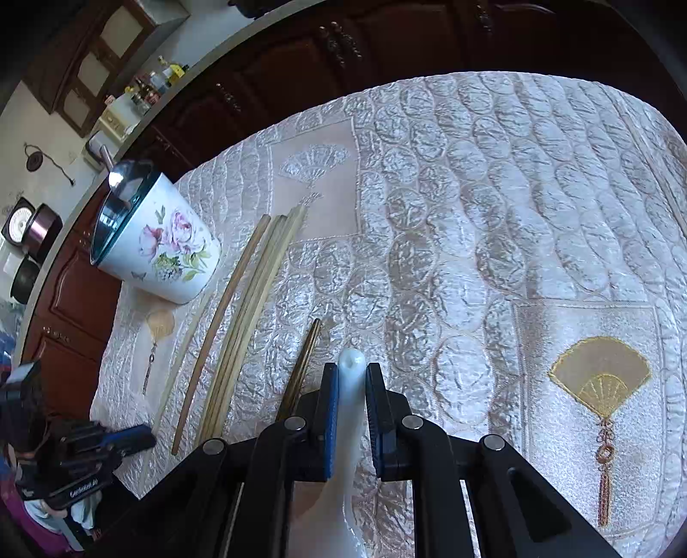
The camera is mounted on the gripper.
- quick q: the spot at pixel 382,129 farther from cam than the spot at pixel 303,470?
- yep
- In this image, is the spot at pixel 391,138 over 0.1 m away from the camera?
- yep
- When you look at this picture and think about how far things are from the camera, which would you say is nearer, the spot at pixel 353,230 or the spot at pixel 525,386? Tell me briefly.
- The spot at pixel 525,386 is in front.
- At what distance from the camera does the spot at pixel 423,122 appear? Report lengths in meters. Tell me briefly.
- It's 0.184 m away.
- The spot at pixel 277,96 is how far from the camera? Report lengths in meters. Tell me briefly.
- It's 0.652 m away.
- So how far is the spot at pixel 391,138 from the spot at pixel 423,122? Report lengths in meters. Tell me briefly.
- Straight line: 0.033 m.
- Compute the norm of the vector from the spot at pixel 277,96 to the spot at pixel 382,129. Report lengths in meters. Tell me briefly.
- Close to 0.741 m.
